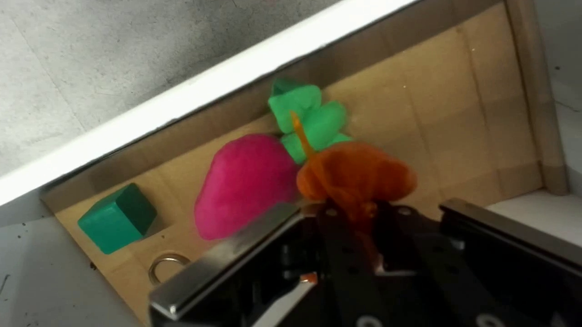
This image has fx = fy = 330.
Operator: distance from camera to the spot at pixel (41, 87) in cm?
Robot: Roughly 72.5 cm from the viewpoint.
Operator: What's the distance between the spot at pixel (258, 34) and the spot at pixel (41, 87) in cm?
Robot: About 48.9 cm, straight-line.
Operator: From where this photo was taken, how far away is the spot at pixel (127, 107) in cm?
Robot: 73.4 cm, roughly.
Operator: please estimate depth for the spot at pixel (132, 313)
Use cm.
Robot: Roughly 27.9 cm.
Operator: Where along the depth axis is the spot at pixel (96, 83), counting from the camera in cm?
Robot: I'd say 71.8 cm.
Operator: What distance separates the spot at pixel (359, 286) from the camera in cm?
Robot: Around 8.2 cm.
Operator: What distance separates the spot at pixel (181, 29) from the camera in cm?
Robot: I'd say 67.4 cm.
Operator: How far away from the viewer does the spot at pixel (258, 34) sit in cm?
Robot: About 67.0 cm.
